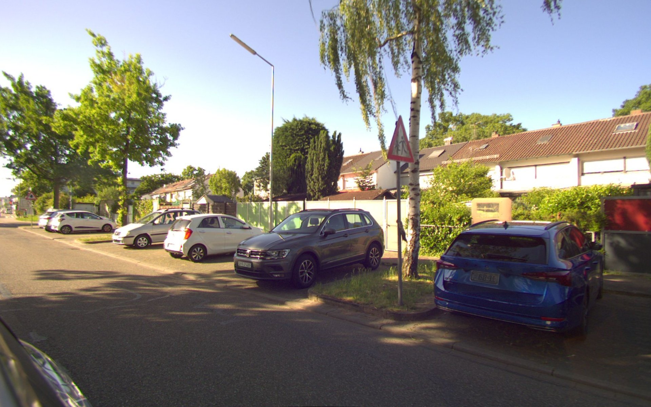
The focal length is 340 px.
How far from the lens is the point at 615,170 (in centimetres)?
2124

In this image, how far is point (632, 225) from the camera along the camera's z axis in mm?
7956

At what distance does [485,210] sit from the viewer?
33.1 feet

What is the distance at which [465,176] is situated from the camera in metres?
13.2

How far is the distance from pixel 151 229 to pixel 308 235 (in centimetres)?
1020

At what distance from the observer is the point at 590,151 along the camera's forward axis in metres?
22.0

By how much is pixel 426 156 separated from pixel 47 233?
3263 centimetres

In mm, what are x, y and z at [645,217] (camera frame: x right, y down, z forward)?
(7512, 351, 7810)

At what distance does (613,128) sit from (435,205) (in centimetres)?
1972

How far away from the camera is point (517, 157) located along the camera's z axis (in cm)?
2510

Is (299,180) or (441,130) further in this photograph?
(441,130)

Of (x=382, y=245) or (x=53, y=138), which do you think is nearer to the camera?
(x=382, y=245)

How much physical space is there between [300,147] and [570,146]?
732 inches

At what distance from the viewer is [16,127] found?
2805 centimetres

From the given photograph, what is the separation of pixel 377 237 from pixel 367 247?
0.49 metres

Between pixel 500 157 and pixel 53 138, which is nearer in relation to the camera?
pixel 500 157

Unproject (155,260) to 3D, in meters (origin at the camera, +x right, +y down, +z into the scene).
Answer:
(-5.45, 1.86, 11.14)

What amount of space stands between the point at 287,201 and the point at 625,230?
42.2ft

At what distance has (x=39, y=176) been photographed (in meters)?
30.8

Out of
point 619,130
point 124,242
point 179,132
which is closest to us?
point 124,242

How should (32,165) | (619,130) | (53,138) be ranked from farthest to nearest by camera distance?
(53,138), (32,165), (619,130)

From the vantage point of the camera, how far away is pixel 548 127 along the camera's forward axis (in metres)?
27.8

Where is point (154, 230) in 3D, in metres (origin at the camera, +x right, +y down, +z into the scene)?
(-7.20, 1.20, 14.66)
